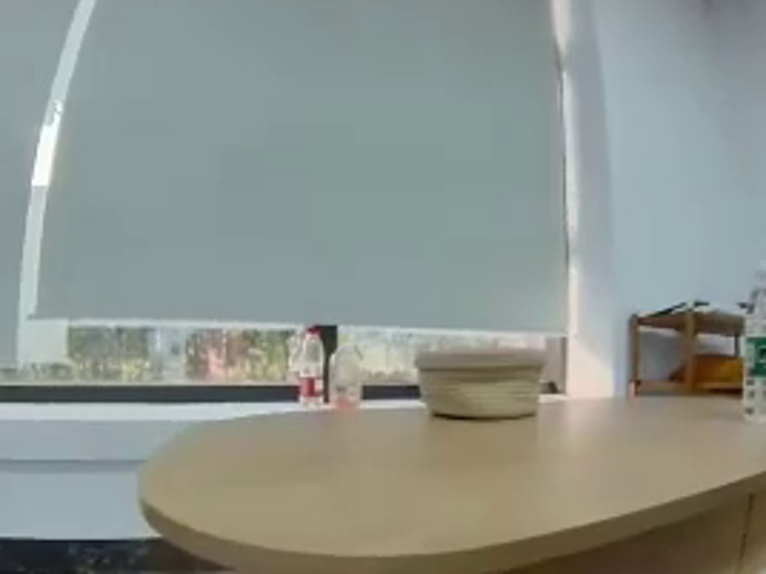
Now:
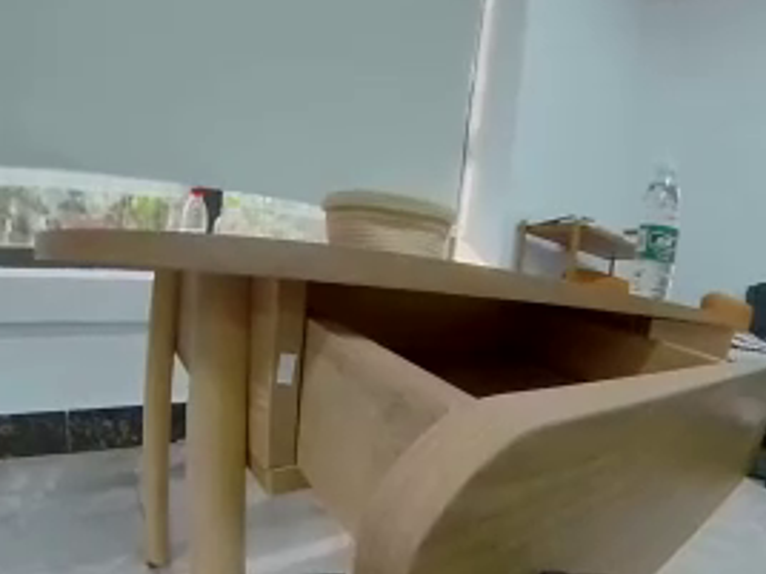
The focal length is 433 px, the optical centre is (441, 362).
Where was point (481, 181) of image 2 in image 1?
[586, 281]
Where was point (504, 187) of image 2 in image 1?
[609, 286]
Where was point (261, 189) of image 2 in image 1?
[374, 320]
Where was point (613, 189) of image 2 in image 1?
[721, 266]
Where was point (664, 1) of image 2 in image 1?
[736, 53]
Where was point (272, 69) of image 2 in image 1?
[369, 207]
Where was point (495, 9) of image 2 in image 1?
[571, 105]
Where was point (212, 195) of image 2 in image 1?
[328, 331]
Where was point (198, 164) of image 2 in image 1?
[310, 304]
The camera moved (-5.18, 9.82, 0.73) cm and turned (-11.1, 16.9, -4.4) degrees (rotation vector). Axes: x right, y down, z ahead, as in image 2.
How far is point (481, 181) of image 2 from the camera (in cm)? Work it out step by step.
Match in image 1: (586, 281)
Lens distortion: too large to triangulate
Depth ~ 167.8 cm
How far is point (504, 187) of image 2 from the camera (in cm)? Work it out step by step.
Match in image 1: (609, 286)
Lens distortion: too large to triangulate
Depth ~ 160.0 cm
